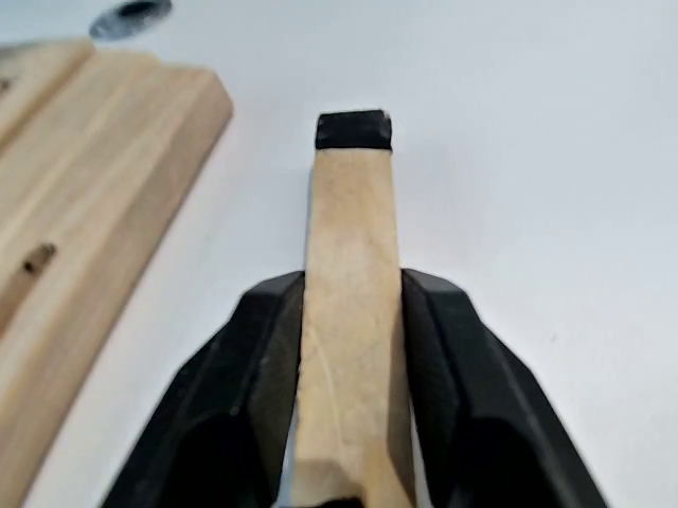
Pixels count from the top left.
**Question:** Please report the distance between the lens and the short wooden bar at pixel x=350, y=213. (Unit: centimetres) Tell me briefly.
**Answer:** The short wooden bar at pixel x=350, y=213 appears at a camera distance of 10.3 cm.

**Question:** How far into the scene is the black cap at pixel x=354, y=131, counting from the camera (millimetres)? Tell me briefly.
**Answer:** The black cap at pixel x=354, y=131 is at a depth of 117 mm.

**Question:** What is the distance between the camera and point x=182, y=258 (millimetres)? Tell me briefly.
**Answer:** The camera is separated from point x=182, y=258 by 120 mm.

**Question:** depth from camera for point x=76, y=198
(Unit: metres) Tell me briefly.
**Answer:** Along the camera's viewing axis, point x=76, y=198 is 0.112 m out.

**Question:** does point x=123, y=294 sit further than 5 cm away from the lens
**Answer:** Yes.

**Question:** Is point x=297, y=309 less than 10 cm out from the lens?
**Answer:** Yes.

